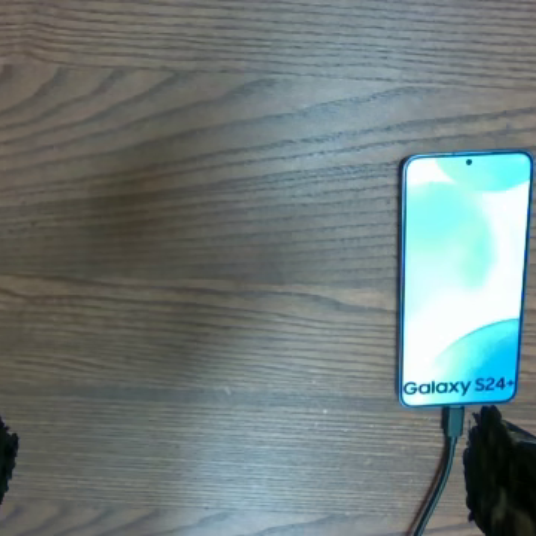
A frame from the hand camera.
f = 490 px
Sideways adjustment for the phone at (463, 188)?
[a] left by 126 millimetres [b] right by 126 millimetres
b
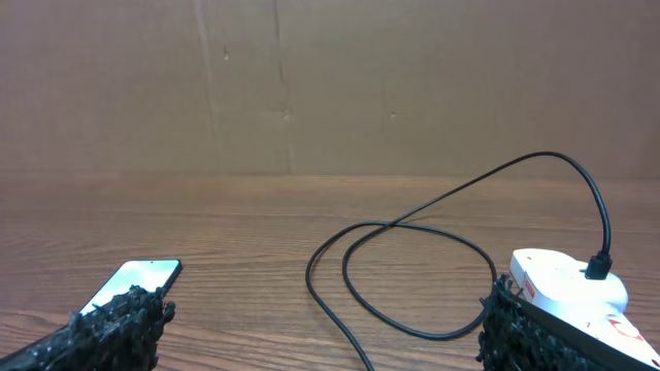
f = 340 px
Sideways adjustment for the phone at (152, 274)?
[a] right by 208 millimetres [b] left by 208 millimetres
b
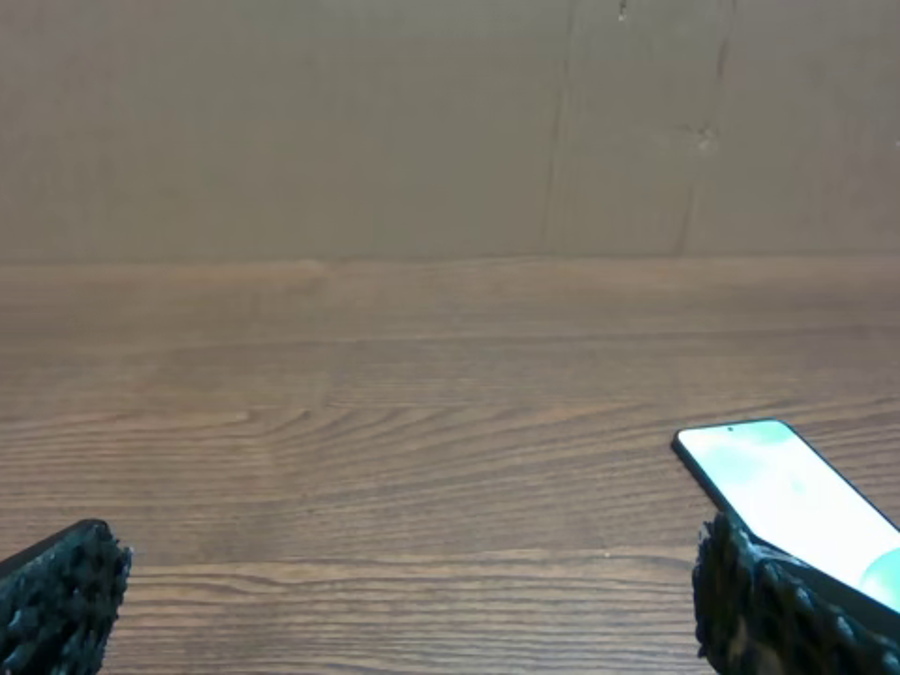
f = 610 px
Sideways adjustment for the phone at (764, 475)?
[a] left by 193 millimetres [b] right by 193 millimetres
b
